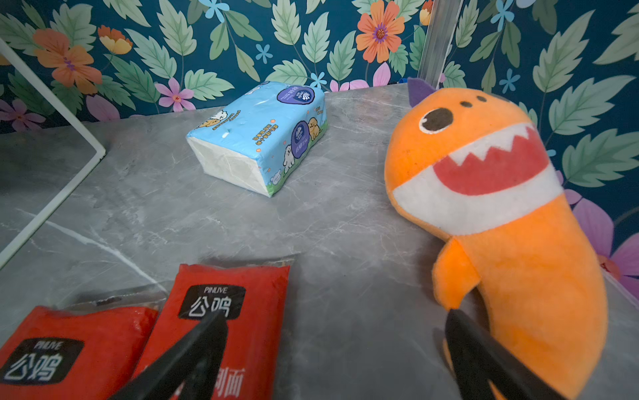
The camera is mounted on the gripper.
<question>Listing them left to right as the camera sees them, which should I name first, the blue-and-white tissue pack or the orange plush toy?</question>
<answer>the blue-and-white tissue pack</answer>
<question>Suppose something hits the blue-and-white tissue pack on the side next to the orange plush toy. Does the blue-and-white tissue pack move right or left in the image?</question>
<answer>left</answer>
